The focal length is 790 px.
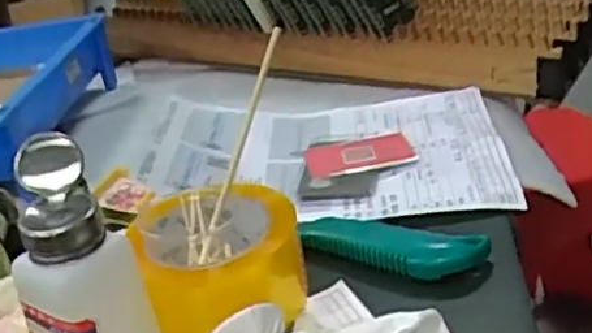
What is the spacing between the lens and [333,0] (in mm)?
752

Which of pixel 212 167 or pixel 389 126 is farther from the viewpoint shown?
pixel 389 126

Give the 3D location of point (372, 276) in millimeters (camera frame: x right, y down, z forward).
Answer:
(49, 70, 510)

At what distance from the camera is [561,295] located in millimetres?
1501

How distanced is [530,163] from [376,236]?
0.578ft

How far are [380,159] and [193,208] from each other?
183 millimetres

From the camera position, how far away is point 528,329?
45.1 cm

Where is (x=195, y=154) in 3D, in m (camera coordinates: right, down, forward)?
(-0.081, -0.010, 0.637)

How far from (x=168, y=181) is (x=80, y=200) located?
194mm

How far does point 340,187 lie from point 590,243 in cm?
102.2

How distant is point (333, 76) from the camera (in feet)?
2.600

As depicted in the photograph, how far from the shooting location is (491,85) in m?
0.719

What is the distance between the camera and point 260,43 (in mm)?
791

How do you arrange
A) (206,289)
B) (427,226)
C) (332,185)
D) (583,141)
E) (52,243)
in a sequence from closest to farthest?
(52,243)
(206,289)
(427,226)
(332,185)
(583,141)

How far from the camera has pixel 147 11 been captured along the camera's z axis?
0.874 m

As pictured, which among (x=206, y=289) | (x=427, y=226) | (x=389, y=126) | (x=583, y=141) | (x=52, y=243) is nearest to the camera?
(x=52, y=243)

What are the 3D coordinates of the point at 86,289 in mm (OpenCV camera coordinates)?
(-103, 60, 390)

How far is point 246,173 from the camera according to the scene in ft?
2.149

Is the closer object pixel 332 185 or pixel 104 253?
pixel 104 253

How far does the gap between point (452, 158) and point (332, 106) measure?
15.0 centimetres

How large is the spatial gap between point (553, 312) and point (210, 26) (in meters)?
0.970

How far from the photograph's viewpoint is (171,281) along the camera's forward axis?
448 millimetres

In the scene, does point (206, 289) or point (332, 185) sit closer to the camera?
point (206, 289)
